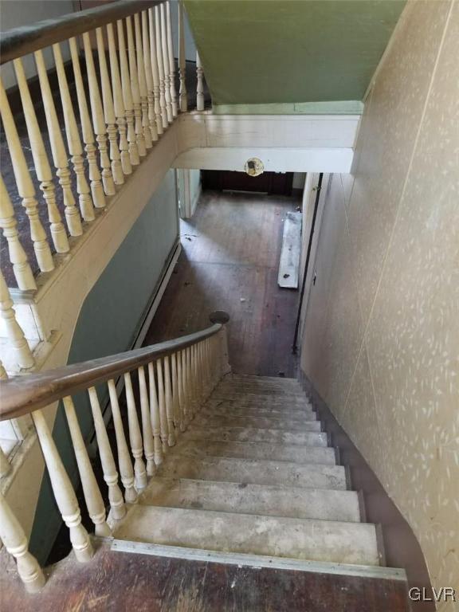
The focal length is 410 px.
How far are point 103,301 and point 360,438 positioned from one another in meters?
2.81

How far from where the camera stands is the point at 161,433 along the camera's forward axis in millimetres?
1849

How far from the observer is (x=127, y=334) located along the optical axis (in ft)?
15.1

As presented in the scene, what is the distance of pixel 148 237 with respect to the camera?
5.24 metres

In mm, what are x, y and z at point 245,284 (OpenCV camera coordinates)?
(237, -334, 6281)

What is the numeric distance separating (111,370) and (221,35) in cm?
193

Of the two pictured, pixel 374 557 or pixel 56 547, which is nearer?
pixel 374 557

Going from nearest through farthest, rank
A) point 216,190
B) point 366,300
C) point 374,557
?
point 374,557, point 366,300, point 216,190

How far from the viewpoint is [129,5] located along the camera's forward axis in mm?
1792

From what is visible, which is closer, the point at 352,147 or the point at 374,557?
the point at 374,557

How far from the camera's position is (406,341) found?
131 cm

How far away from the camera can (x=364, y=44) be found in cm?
211

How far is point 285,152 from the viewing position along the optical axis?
3.02 metres

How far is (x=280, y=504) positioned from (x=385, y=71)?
6.95ft

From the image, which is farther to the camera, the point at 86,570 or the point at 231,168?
the point at 231,168

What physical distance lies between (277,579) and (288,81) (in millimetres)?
2615

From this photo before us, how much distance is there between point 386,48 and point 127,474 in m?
2.31

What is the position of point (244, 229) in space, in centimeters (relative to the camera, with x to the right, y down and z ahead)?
(27, -143, 767)

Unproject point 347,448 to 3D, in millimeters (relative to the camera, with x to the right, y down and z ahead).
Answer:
(578, 699, 2023)

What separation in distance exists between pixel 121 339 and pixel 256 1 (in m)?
3.32

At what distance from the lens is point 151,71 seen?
2330 millimetres

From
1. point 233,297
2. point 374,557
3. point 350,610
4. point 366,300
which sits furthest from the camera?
point 233,297

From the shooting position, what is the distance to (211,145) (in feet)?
10.1
